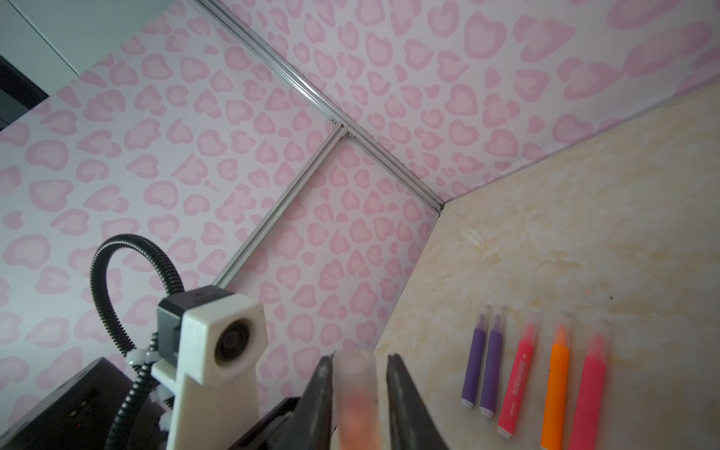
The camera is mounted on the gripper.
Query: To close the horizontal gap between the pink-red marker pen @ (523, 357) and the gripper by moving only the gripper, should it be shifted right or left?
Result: right
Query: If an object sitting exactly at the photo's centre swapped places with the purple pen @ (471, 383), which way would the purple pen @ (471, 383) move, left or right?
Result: left
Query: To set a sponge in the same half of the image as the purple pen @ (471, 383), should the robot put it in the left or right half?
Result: right
